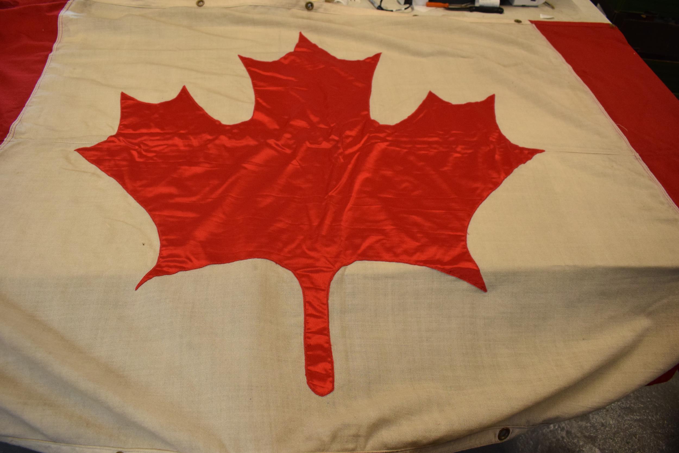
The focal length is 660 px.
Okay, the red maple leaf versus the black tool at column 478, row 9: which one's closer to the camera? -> the red maple leaf
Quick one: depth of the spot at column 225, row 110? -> approximately 1.30 meters
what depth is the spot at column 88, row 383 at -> approximately 0.99 meters
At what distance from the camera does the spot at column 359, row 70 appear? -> approximately 1.40 meters
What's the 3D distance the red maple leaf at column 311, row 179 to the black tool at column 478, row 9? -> approximately 0.70 meters
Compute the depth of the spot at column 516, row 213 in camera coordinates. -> approximately 1.17 meters
